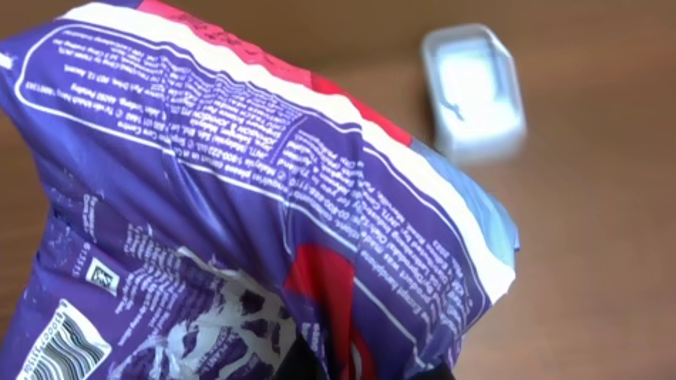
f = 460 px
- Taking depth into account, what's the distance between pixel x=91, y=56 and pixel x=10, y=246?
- I get 0.590m.
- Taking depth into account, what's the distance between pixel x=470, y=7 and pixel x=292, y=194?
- I get 0.551m.
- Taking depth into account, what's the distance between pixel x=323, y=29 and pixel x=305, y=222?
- I get 0.528m.
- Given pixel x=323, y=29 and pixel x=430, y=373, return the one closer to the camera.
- Pixel x=430, y=373 is in front.
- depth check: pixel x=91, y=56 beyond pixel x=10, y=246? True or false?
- False.
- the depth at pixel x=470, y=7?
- I'd say 0.551m.
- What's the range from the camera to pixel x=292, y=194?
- Depth: 0.076m.
